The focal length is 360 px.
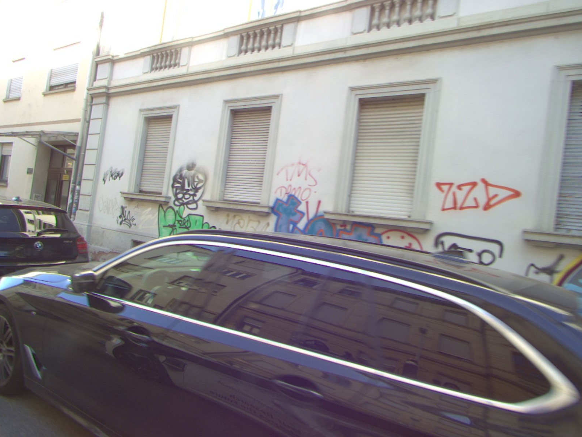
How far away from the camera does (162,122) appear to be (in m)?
8.66

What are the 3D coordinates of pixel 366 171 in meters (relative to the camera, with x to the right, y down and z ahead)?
(1.22, -0.73, 5.89)

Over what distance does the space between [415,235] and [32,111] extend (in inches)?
505

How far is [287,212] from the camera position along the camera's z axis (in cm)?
641

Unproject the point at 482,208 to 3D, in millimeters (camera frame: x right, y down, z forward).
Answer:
(2585, -122, 4879)

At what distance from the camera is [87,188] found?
9583 millimetres

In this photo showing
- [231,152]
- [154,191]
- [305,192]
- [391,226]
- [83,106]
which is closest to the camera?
[391,226]

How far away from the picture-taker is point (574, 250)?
4.32 m

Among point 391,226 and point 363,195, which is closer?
point 391,226

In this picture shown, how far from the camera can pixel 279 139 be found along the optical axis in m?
6.66

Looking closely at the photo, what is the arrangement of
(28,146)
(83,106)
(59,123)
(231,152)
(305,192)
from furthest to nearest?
(28,146) > (59,123) > (83,106) > (231,152) > (305,192)

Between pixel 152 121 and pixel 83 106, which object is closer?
pixel 152 121

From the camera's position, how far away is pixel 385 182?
18.8 feet

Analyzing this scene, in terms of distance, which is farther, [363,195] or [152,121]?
[152,121]

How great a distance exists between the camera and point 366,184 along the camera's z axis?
5.86 m

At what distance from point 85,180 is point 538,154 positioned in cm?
1008

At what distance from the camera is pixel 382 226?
5498mm

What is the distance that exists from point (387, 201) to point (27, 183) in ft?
38.5

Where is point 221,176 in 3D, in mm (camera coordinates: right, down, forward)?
(-1414, -815, 7321)

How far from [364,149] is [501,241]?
2420 mm

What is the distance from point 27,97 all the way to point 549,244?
14910 millimetres

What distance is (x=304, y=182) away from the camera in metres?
6.31

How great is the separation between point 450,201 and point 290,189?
2.63m
